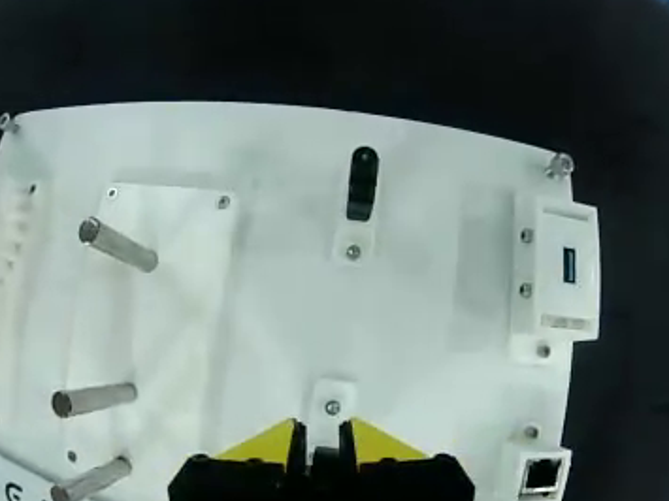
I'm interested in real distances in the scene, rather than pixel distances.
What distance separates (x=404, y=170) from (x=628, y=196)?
116 millimetres

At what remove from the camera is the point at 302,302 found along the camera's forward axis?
134 mm

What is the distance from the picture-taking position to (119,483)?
0.118 metres

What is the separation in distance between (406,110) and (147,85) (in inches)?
4.85

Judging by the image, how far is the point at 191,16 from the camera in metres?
0.180

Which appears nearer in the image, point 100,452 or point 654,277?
point 100,452

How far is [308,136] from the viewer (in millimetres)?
150

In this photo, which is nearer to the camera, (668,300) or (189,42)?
(668,300)

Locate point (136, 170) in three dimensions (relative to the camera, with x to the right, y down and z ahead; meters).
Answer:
(-0.081, -0.034, 0.149)

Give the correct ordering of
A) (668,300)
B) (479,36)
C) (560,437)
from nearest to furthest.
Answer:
(560,437) < (668,300) < (479,36)

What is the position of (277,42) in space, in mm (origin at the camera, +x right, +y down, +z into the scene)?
(-27, -101, 173)

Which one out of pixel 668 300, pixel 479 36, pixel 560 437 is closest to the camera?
pixel 560 437

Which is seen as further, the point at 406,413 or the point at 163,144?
the point at 163,144

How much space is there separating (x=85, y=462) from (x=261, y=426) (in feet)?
0.257

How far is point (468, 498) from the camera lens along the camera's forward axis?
0.213 ft

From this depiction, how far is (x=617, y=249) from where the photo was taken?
14.8cm

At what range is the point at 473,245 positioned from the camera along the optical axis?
0.138m

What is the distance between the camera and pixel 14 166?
0.152m

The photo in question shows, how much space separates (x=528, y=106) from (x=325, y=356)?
0.476 ft

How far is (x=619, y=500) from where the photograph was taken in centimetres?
12.2

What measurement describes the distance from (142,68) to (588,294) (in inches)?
8.63

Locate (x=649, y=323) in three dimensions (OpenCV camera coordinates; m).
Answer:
(0.147, 0.031, 0.141)

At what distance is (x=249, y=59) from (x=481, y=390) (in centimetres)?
17.2
